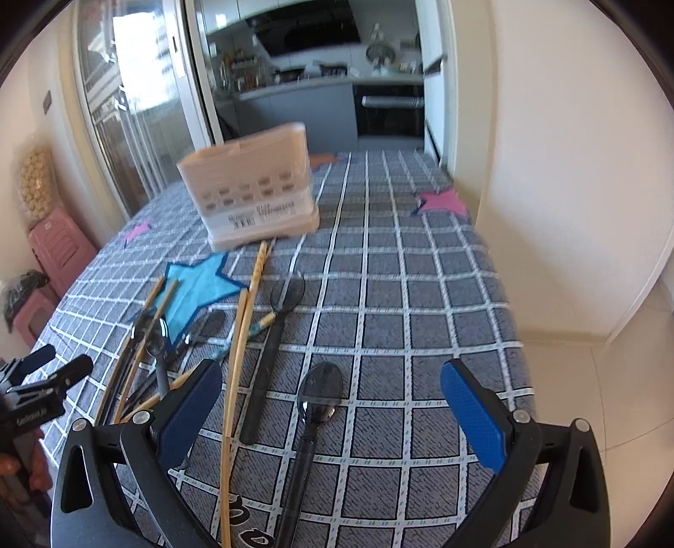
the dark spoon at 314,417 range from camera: 16 centimeters
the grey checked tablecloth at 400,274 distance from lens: 25 centimeters
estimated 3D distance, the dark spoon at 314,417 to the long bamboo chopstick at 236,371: 7 centimeters
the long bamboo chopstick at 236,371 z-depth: 18 centimeters
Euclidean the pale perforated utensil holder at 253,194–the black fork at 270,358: 19 centimeters
